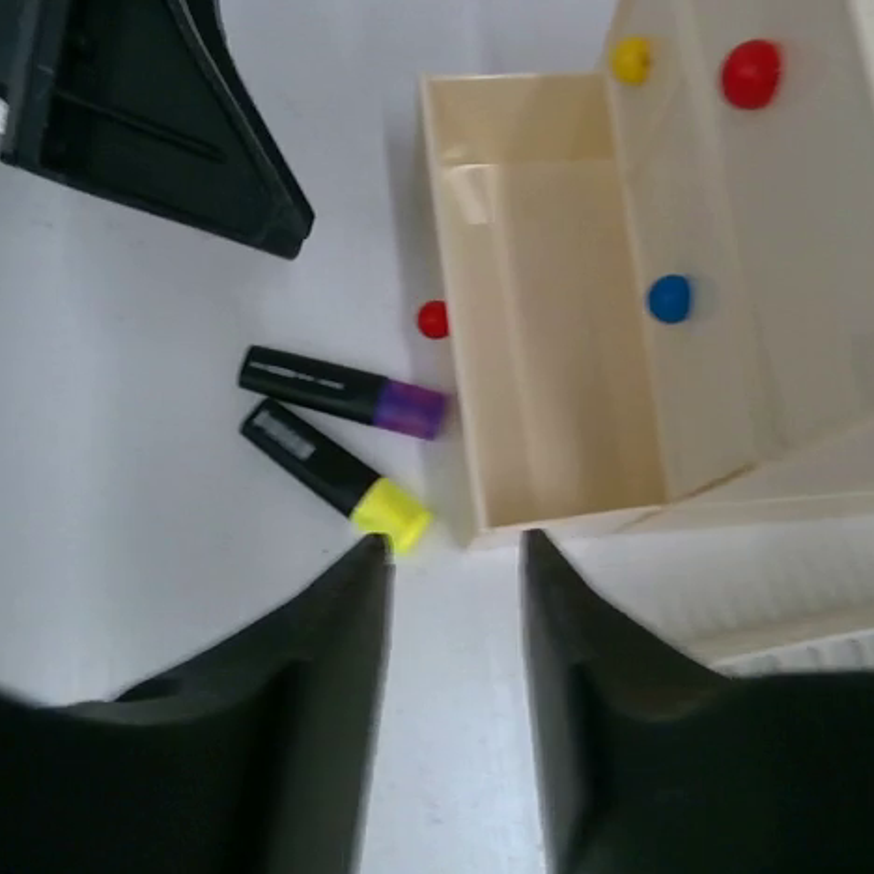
(1) Is the red knob at x=753, y=64 rightward of where the gripper currently is? (Y/N)
Solution: Y
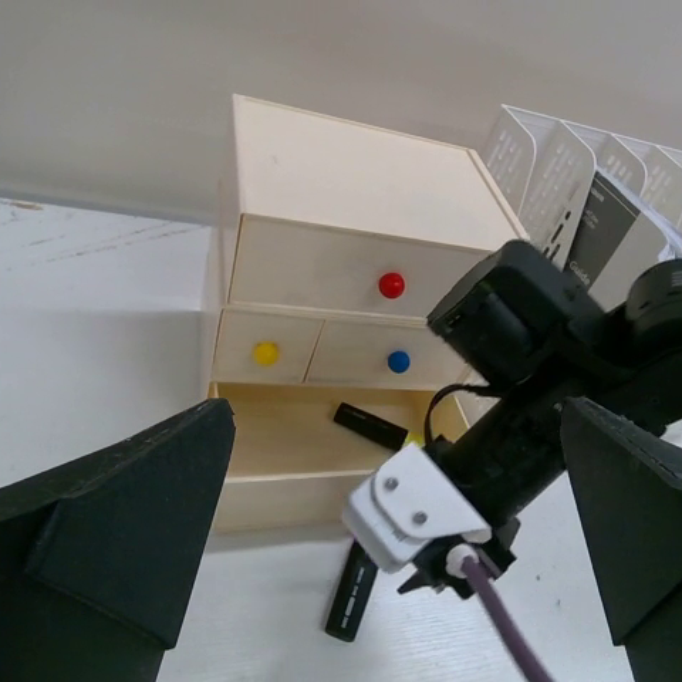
(2) Is the red knob at x=390, y=283 rightward of where the gripper currently is? (Y/N)
Solution: N
